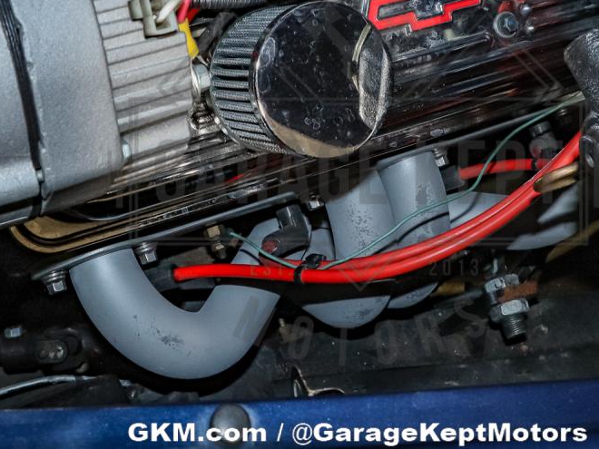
the green wire near (462, 195) ↔ the spot at (425, 174) distance ... 2.5 centimeters.
camera range to the green wire near (462, 195) ... 77.7 centimeters.
the spot at (564, 332) / the spot at (428, 210) distance ... 17.7 centimeters.
distance from camera to the spot at (564, 332) ... 88.7 centimeters.
the spot at (428, 210)/the spot at (25, 28) farther from lens ... The spot at (428, 210).
the spot at (425, 174) camera depth ... 76.7 centimeters.
